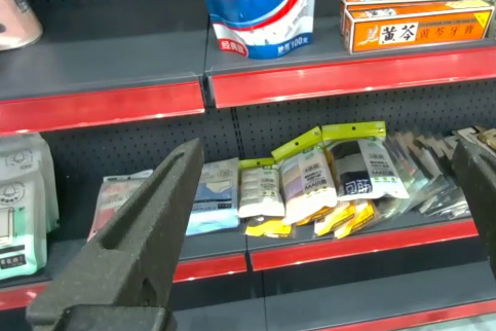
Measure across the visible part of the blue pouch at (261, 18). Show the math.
Real span ≈ 12.9 cm
Endpoints: (210, 18), (313, 18)
Apparent span = 313 - 210 = 103 px
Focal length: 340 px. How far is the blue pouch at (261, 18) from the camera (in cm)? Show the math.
Depth = focal length × real span / apparent span = 340 × 12.9 / 103 = 42.6 cm
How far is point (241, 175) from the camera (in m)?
0.811
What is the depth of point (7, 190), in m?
0.712
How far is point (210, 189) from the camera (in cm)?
76.1
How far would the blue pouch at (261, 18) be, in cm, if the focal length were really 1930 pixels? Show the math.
Depth = focal length × real span / apparent span = 1930 × 12.9 / 103 = 241.7 cm
